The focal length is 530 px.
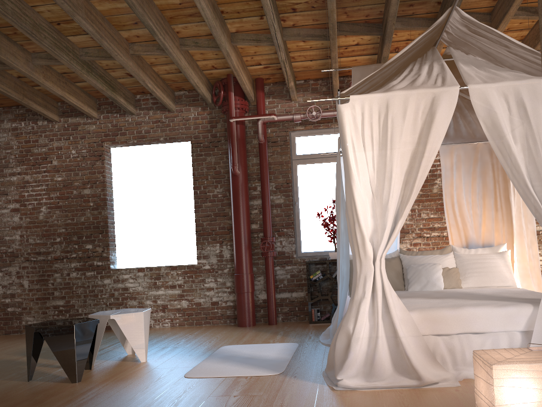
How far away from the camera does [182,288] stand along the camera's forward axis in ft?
24.7

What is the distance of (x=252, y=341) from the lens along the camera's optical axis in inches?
231

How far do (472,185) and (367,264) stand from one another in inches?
107

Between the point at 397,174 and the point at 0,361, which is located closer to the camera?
the point at 397,174

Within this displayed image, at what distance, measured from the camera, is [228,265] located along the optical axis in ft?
24.5

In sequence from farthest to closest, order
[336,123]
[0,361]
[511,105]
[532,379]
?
[336,123]
[0,361]
[511,105]
[532,379]

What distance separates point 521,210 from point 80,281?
5.97 meters

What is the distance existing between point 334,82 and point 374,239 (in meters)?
3.56

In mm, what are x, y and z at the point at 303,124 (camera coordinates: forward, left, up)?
(7496, -456, 1098)

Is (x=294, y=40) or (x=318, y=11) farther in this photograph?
(x=294, y=40)

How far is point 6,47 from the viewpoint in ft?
19.4

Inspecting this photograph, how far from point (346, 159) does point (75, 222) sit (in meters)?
5.28

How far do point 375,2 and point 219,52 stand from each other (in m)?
1.99

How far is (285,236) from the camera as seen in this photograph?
7405mm

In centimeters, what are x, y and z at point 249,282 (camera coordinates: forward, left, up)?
(712, 29, -108)

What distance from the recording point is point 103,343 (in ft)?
21.1

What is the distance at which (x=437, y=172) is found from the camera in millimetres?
7183

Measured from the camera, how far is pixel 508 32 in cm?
631

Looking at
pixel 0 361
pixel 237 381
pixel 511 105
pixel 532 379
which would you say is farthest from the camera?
pixel 0 361

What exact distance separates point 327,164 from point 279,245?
4.34 ft

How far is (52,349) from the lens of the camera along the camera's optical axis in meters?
4.36

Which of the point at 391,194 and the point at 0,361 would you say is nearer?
the point at 391,194

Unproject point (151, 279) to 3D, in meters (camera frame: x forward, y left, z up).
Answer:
(7.62, 1.71, -1.09)
